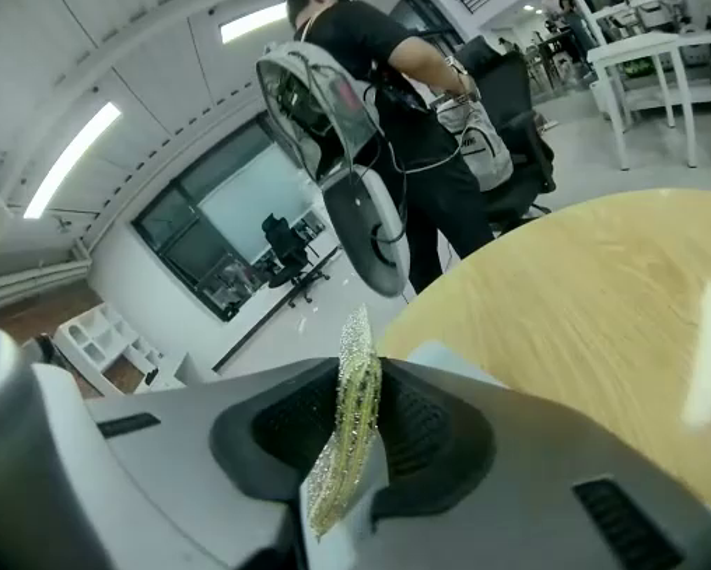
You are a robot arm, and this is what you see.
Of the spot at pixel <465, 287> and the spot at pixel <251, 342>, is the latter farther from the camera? Yes
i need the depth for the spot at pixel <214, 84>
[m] 1.8m.
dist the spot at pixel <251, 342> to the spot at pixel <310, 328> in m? I'd say 1.4m.
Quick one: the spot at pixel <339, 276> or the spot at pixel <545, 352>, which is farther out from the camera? The farther one is the spot at pixel <339, 276>.
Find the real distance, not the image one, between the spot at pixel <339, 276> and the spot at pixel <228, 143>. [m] About 3.1m apart.
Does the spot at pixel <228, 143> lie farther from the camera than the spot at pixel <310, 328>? Yes
